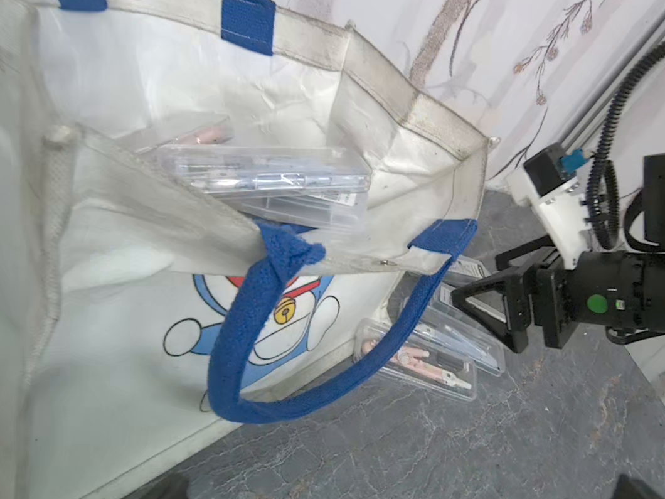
[request] Which is the far one, the surface at 176,194 or the surface at 371,110? Answer in a sentence.
[reply] Checking the surface at 176,194 against the surface at 371,110, the farther from the camera turns out to be the surface at 371,110.
[request] Which is the far one, the surface at 118,125 or the surface at 205,315? Answer in a sentence.
[reply] Checking the surface at 118,125 against the surface at 205,315, the farther from the camera turns out to be the surface at 118,125.
[request] Which is the far one, the surface at 146,309 or the surface at 247,255? Answer in a sentence.
[reply] Checking the surface at 146,309 against the surface at 247,255, the farther from the camera turns out to be the surface at 146,309.
[request] What's the camera depth reading for the surface at 569,270 in inches? Answer in a sentence.
[reply] The surface at 569,270 sits 12.0 in from the camera.
[request] The surface at 371,110 is how far from the surface at 205,315 in inches? Answer in a sentence.
[reply] A straight line from the surface at 205,315 to the surface at 371,110 would be 7.1 in long.
[request] If you measured straight from the surface at 118,125 to the surface at 569,270 with a ruler, what would you get in inches? Answer in a sentence.
[reply] Between the surface at 118,125 and the surface at 569,270, the distance is 13.2 in.
